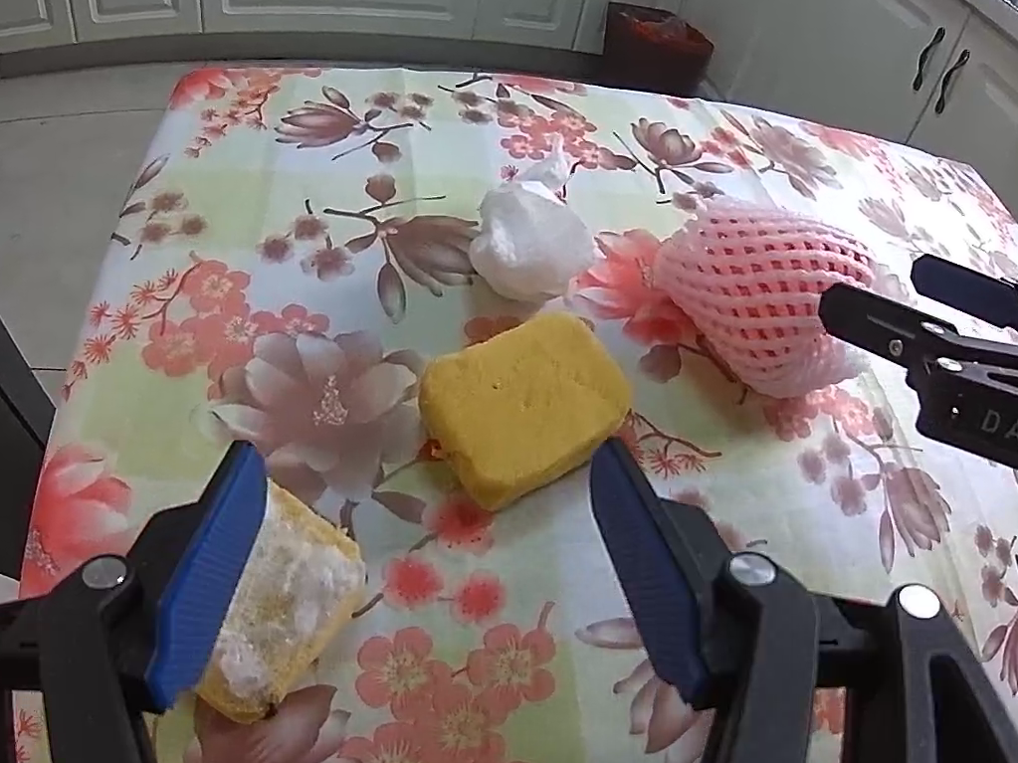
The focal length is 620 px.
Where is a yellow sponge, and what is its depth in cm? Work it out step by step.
Position in the image: (522, 405)
Endpoints: (491, 339), (564, 472)
Span in pixels = √((564 − 491)² + (472 − 339)²) = 152 px
Physical span ≈ 5.1 cm
Depth = focal length × physical span / span in pixels = 620 × 5.1 / 152 = 20.8 cm
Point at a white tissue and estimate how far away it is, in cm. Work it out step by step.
Position in the image: (533, 243)
Endpoints: (471, 244), (573, 212)
Span in pixels = √((573 − 471)² + (244 − 212)²) = 107 px
Physical span ≈ 4.2 cm
Depth = focal length × physical span / span in pixels = 620 × 4.2 / 107 = 24.3 cm
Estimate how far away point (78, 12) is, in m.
1.341
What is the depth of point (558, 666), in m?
0.166
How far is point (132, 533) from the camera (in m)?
0.177
